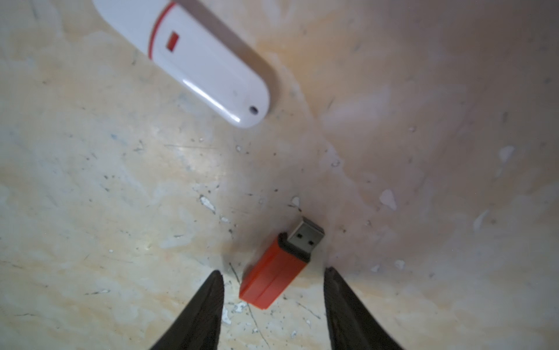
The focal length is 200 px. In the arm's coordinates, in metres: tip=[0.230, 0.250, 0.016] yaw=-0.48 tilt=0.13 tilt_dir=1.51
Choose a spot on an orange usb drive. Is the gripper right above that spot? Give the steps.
Orange usb drive: at (286, 258)
Spot straight below the gripper: (273, 280)
Offset right in the picture: about 0.006 m
Offset up in the picture: about 0.015 m
Picture right, in the arm's axes = (cos(yaw), sin(yaw)) = (cos(-0.48), sin(-0.48)) = (0.887, -0.462)
Picture up, in the arm's axes = (-sin(yaw), cos(yaw)) = (0.462, 0.887)
Move = offset right * picture right + offset up * picture up = 0.006 * (0.887, -0.462) + 0.015 * (0.462, 0.887) = (0.012, 0.011) m
New position = tip + move = (0.230, 0.250) + (0.012, 0.011) = (0.242, 0.261) m
Distance to move = sqrt(0.012^2 + 0.011^2) = 0.016 m
Lined up (within 0.02 m)? 0.016 < 0.02, so yes
